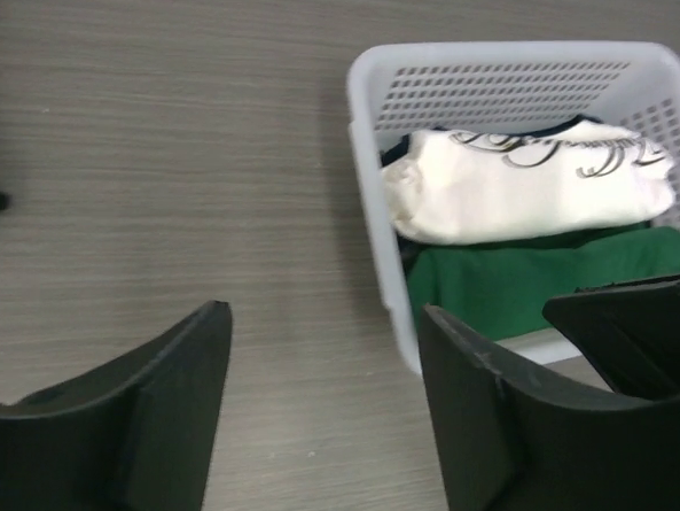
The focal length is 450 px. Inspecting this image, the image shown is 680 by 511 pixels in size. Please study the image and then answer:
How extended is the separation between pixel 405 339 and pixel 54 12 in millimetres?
421

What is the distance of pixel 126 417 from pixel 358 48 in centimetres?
47.1

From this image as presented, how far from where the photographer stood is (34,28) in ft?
1.296

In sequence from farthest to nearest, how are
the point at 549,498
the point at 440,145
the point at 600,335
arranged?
the point at 440,145, the point at 600,335, the point at 549,498

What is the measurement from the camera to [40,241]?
0.362 metres

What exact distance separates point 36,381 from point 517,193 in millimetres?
406

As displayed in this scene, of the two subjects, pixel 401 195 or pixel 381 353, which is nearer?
pixel 401 195

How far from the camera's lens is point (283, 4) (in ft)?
1.517

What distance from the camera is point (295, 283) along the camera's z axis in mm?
409

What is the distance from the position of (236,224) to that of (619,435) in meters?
0.381

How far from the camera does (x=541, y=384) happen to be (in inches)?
3.16

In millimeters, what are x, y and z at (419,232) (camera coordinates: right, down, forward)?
(60, -17, 345)

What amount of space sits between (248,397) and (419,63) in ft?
1.023

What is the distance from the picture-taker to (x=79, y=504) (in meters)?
0.063

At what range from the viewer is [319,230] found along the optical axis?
1.391ft

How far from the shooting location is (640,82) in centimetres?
45.3

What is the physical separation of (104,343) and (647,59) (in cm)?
55.2

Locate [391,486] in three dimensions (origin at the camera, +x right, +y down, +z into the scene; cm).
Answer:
(4.6, 20.5, 39.6)

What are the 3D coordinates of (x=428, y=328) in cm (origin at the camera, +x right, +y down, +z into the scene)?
(2.7, 2.2, 13.7)

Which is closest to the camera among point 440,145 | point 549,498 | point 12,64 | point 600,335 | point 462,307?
point 549,498

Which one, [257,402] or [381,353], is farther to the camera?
[381,353]

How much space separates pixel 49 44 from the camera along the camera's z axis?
0.395 meters

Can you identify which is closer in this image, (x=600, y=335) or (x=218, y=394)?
(x=218, y=394)
